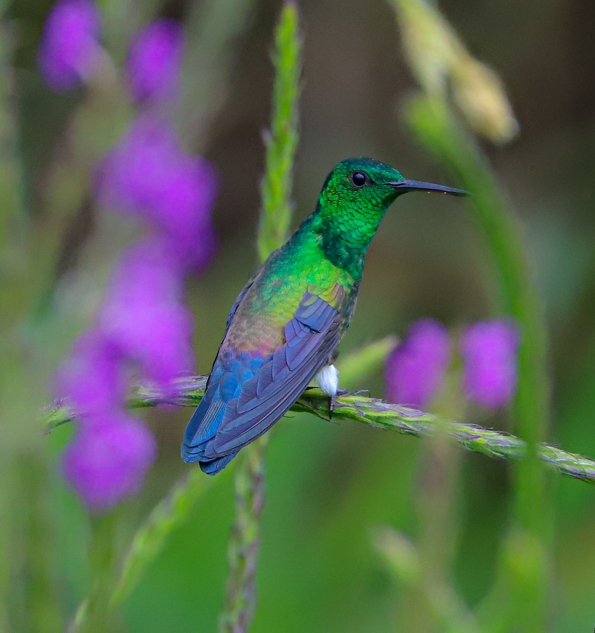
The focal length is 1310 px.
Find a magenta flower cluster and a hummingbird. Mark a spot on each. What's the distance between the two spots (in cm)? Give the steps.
Magenta flower cluster: at (142, 269), depth: about 24.5 cm
Hummingbird: at (293, 314), depth: about 28.3 cm
Difference across the image: about 2.9 cm
Depth difference = 28.3 - 24.5 = 3.8 cm
Straight-line distance = sqrt(difference across the image^2 + depth difference^2) = sqrt(2.9^2 + 3.8^2) = 4.8 cm
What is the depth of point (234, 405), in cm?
24.4
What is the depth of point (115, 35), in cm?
26.7
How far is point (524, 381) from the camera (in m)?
0.14
